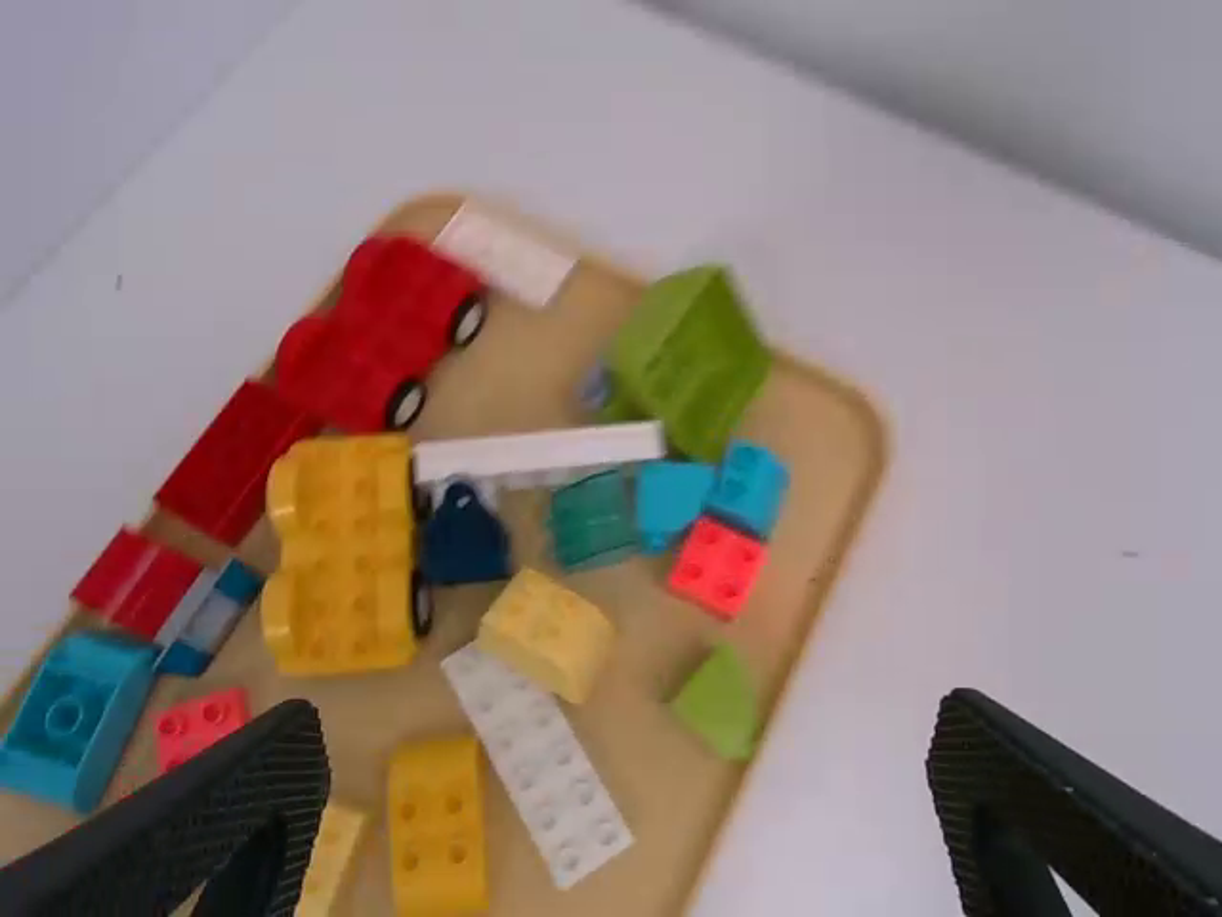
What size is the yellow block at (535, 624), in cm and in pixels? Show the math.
True size ≈ 5.0 cm
Edges: (497, 600), (602, 667)
Size in pixels = sqrt((602 - 497)^2 + (667 - 600)^2) = 125 px
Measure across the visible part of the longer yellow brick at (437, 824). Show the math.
True size ≈ 3.5 cm
Edges: (388, 826), (485, 824)
Size in pixels = sqrt((485 - 388)^2 + (826 - 824)^2) = 97 px
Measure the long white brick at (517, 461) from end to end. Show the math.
True size ≈ 10.0 cm
Edges: (416, 471), (665, 447)
Size in pixels = sqrt((665 - 416)^2 + (471 - 447)^2) = 250 px
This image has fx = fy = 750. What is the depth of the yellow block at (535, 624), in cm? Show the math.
Depth = focal length * true size / size in pixels = 750 * 5.0 / 125 = 30.0 cm
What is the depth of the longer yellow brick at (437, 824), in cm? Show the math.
Depth = focal length * true size / size in pixels = 750 * 3.5 / 97 = 27.1 cm
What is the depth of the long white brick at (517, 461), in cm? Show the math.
Depth = focal length * true size / size in pixels = 750 * 10.0 / 250 = 30.0 cm
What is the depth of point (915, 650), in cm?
31.8
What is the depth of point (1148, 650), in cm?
32.2
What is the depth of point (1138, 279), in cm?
38.5
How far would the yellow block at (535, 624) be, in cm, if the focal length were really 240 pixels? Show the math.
Depth = focal length * true size / size in pixels = 240 * 5.0 / 125 = 9.6 cm
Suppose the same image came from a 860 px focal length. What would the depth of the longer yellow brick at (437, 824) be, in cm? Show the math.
Depth = focal length * true size / size in pixels = 860 * 3.5 / 97 = 31.0 cm
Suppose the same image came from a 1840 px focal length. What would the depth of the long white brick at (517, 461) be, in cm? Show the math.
Depth = focal length * true size / size in pixels = 1840 * 10.0 / 250 = 73.6 cm
